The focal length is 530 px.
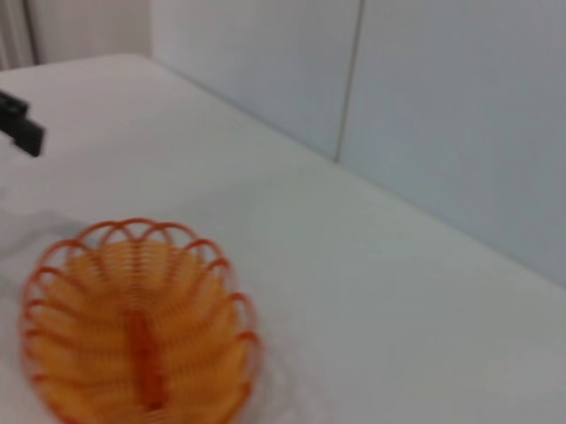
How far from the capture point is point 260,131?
616 millimetres

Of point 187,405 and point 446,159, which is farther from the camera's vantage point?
point 446,159

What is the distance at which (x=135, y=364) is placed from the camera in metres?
0.318

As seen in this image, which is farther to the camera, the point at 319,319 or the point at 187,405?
the point at 319,319

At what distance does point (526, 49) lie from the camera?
0.398 metres

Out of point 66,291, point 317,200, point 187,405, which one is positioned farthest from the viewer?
point 317,200

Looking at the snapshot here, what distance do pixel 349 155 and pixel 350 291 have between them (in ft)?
0.655

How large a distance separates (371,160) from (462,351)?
23.3 cm

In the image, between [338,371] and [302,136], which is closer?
[338,371]

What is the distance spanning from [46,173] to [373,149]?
31.0cm

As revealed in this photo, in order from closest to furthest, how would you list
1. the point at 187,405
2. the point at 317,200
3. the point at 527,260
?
the point at 187,405 → the point at 527,260 → the point at 317,200

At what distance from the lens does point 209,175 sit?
0.518 meters

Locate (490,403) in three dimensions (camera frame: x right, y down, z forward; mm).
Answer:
(120, 113, 319)

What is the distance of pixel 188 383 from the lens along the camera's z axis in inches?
12.04

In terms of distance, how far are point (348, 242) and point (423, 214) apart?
92 mm

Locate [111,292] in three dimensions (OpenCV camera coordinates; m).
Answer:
(-0.116, 0.053, 0.357)

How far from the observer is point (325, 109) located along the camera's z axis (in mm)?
563

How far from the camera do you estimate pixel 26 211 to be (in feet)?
1.460

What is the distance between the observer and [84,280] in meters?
0.352

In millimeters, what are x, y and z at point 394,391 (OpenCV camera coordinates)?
(64, 106, 320)

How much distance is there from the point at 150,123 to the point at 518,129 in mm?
384

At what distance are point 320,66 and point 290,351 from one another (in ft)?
1.045

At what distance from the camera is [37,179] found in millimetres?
487
